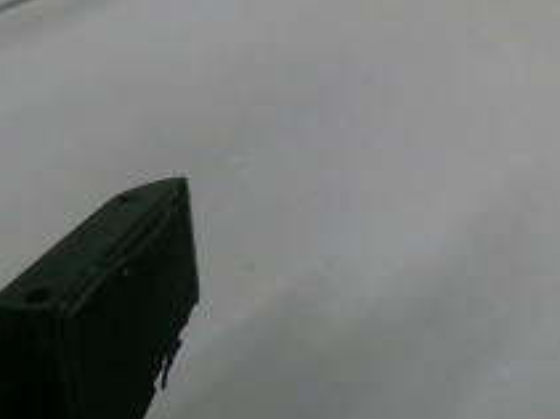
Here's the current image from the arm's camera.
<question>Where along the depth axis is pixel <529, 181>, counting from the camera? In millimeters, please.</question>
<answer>Looks like 145 millimeters.</answer>
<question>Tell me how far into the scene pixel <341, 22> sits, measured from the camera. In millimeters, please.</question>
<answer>About 181 millimeters.</answer>
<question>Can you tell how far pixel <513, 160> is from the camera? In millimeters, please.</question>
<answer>I'd say 149 millimeters.</answer>
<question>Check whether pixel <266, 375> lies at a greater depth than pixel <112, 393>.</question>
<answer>yes</answer>
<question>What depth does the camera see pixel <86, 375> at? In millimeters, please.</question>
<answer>68 millimeters from the camera.</answer>
